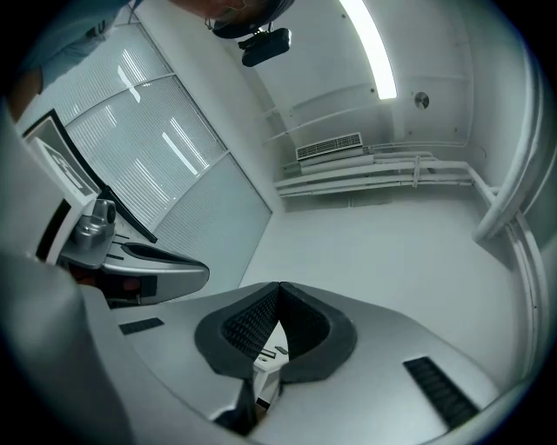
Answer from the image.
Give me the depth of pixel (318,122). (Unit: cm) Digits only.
174.3
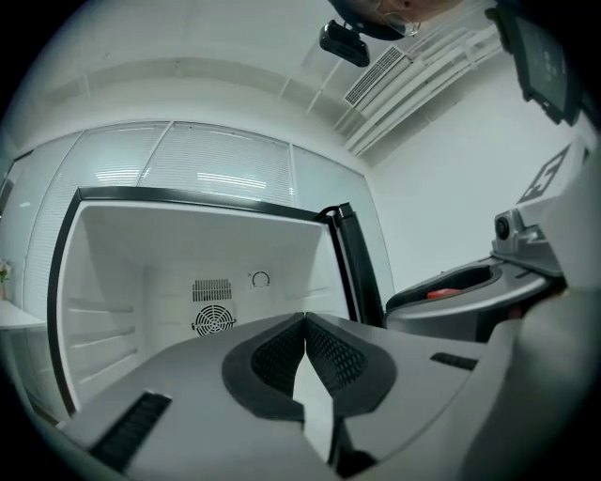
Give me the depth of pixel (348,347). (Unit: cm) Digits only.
6.3
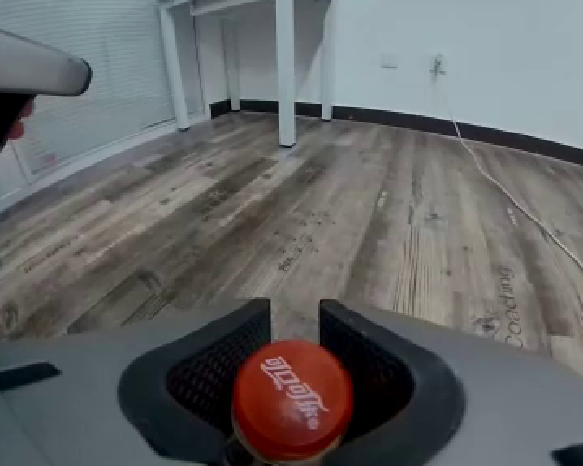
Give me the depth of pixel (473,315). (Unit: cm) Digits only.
38.1
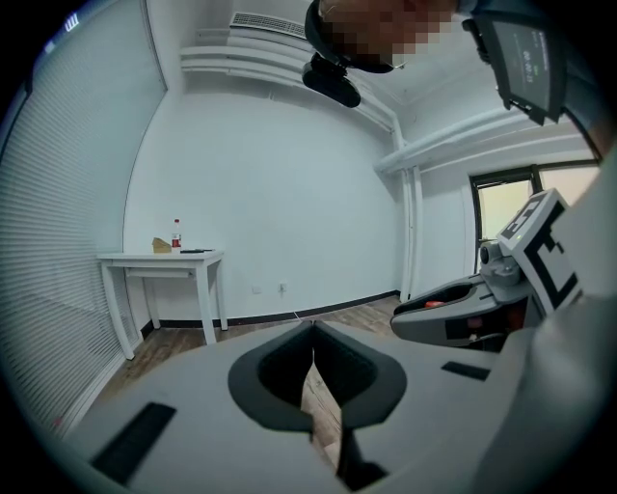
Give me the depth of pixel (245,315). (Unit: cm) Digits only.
131.6
